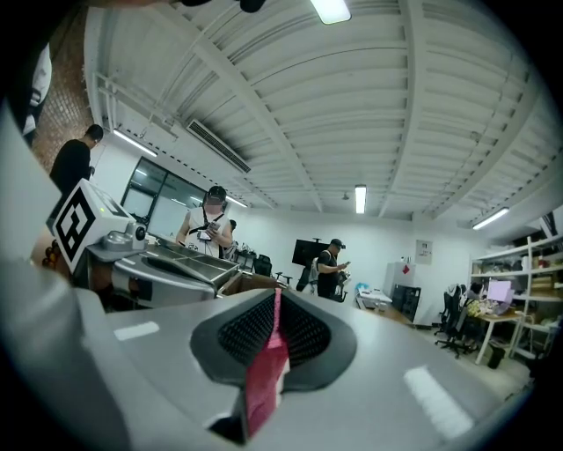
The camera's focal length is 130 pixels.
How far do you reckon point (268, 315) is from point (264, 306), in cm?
Around 1.3 centimetres, point to point.
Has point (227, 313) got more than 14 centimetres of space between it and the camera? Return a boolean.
False
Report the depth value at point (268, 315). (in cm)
The depth is 9.0 centimetres.
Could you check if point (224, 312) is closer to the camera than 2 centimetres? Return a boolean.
False
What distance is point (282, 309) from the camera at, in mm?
Estimated at 99 millimetres.
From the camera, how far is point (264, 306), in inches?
3.4 inches.
